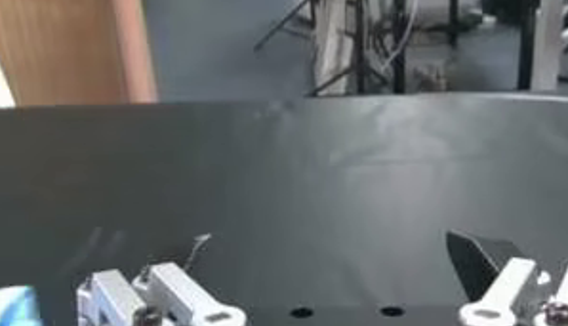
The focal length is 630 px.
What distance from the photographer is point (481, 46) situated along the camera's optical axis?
327.7cm

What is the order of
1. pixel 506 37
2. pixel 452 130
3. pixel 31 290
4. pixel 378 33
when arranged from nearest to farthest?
pixel 31 290
pixel 452 130
pixel 378 33
pixel 506 37

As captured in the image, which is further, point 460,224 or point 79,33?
point 79,33

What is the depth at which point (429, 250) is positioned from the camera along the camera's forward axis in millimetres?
400

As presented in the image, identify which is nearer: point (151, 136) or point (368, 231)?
point (368, 231)

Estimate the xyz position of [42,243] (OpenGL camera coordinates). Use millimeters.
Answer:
(-163, -53, -437)

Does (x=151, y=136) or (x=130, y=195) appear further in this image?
(x=151, y=136)

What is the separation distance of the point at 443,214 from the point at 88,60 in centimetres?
178.8

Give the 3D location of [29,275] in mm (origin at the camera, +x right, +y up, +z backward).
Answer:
(-159, -69, -406)

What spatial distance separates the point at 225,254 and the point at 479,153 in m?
0.227

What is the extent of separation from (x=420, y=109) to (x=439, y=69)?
2444 millimetres

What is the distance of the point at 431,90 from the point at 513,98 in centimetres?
213.3

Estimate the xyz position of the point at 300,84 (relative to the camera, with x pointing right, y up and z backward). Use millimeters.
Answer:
(79, 373, -2952)

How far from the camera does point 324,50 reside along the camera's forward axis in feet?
8.702

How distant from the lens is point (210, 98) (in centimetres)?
288.0

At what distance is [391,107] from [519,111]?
0.384ft

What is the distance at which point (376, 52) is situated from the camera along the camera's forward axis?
2407 mm

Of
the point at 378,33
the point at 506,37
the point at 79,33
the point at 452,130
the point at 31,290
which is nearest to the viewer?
the point at 31,290

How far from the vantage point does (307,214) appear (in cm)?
44.4

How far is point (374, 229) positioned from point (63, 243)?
21.0cm

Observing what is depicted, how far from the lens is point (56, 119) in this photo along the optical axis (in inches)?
24.49

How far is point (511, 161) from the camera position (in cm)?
49.0

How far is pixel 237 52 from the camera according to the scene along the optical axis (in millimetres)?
3426
